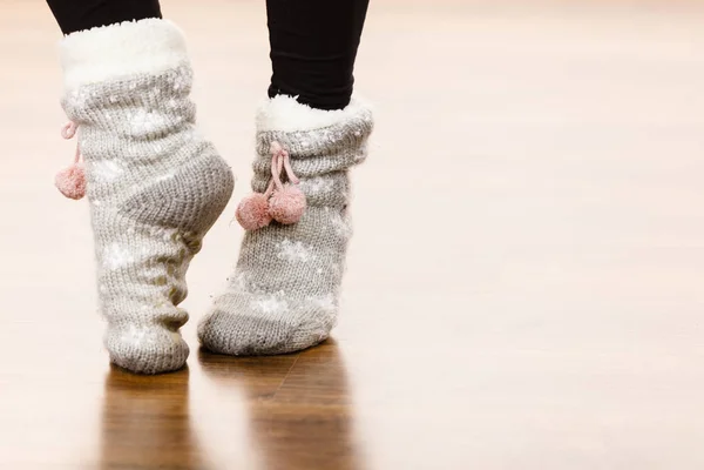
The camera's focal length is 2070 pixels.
sensor-to-gray knitted sock @ (142, 181) distance: 2.16 m.
range to the sock toe @ (147, 349): 2.11 m.
direct distance the white fur cuff @ (121, 51)–the sock toe @ (147, 349): 0.31 m.
the white fur cuff @ (121, 51) camera distance: 2.12 m.
distance the surface at (42, 236) to the gray knitted sock @ (142, 181): 0.52 m.
the surface at (73, 2) ↔ the surface at (166, 371) distance: 0.39 m.
range delta the surface at (42, 236) minus the surface at (73, 2): 0.53 m.
